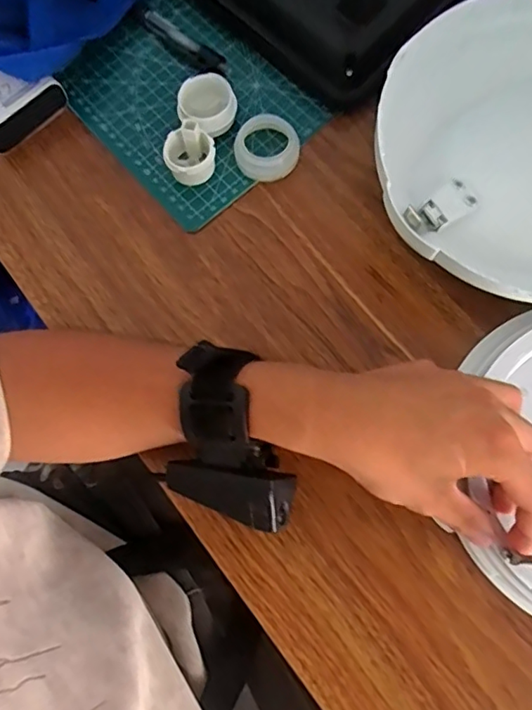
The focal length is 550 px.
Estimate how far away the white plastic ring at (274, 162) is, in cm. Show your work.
Edge pixels: (267, 114), (267, 182)
True size ≈ 4.7 cm
Size in pixels = 182 - 114 = 68 px
Distance = focal length * true size / size in pixels = 550 * 4.7 / 68 = 38.0 cm
